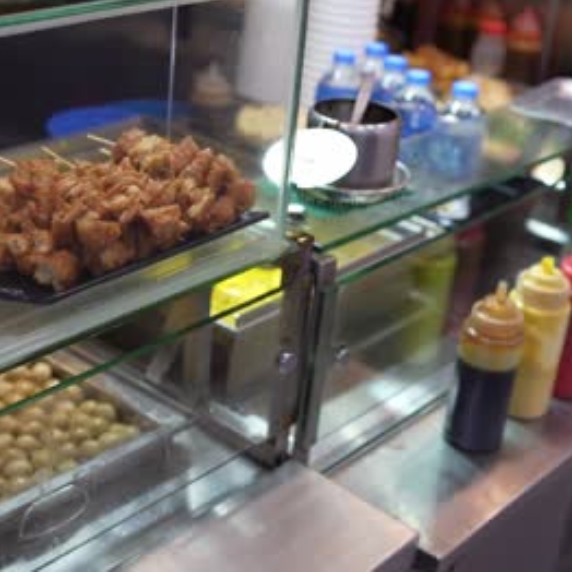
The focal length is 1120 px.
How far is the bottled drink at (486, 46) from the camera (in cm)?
235.4
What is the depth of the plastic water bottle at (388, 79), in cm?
183.7
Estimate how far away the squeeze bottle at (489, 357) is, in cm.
149.4
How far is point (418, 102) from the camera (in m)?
1.812
